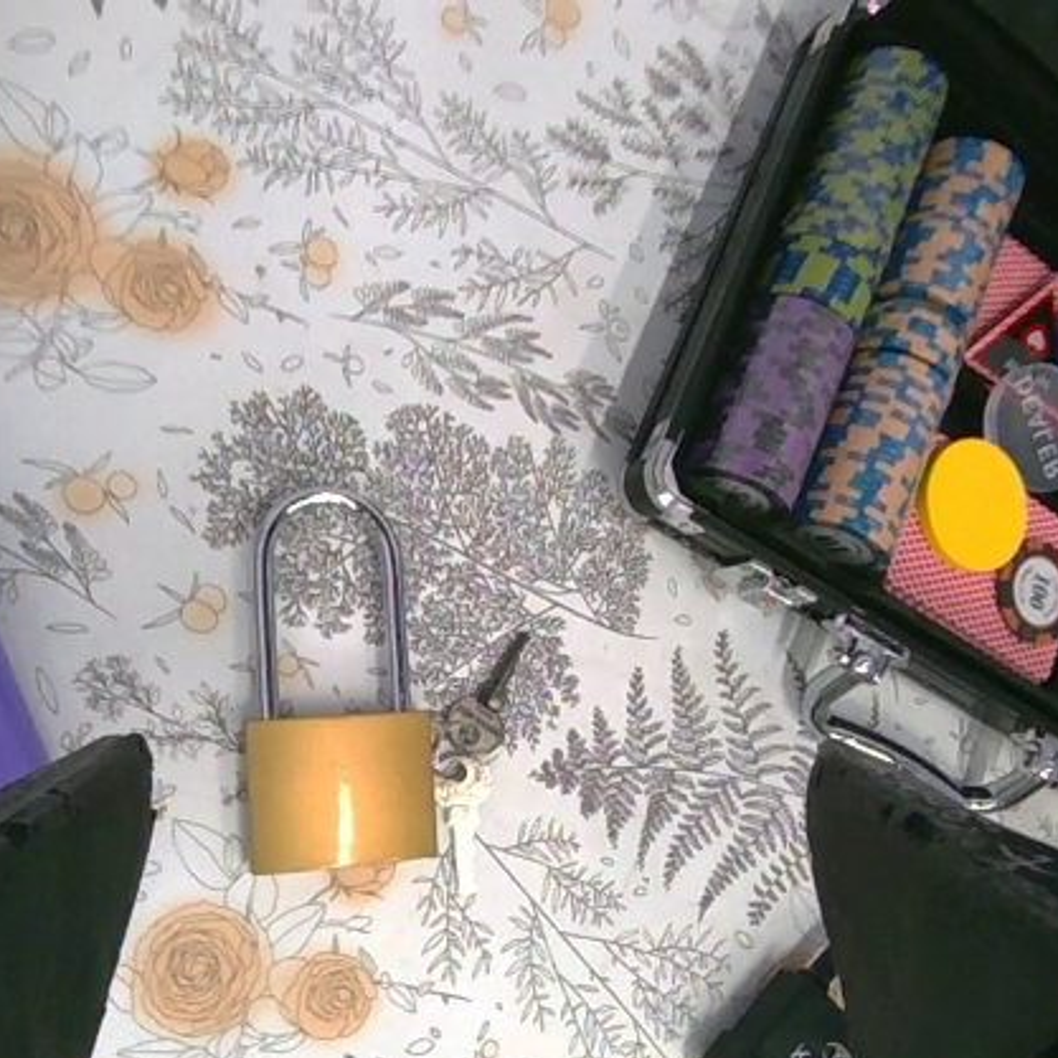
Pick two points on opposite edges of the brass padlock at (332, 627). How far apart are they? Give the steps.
True span ~ 11.4 cm
Opposite edges: (326, 489), (344, 864)
Apparent span = sqrt((344 - 326)**2 + (864 - 489)**2) = 375 px
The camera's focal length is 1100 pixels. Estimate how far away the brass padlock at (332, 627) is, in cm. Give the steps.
Distance from the camera = focal length * true span / apparent span = 1100 * 11.4 / 375 = 33.4 cm
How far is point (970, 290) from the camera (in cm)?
38.1
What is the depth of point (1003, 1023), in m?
0.090
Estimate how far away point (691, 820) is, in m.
0.383
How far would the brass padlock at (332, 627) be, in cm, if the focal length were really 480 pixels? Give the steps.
Distance from the camera = focal length * true span / apparent span = 480 * 11.4 / 375 = 14.6 cm
